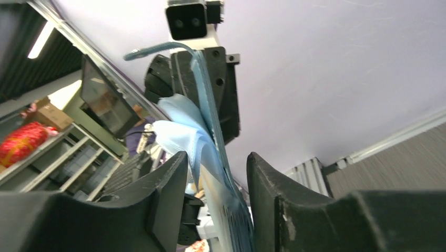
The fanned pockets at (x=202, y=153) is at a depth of 15.0 cm.
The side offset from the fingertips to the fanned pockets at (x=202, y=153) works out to 0.8 cm left.
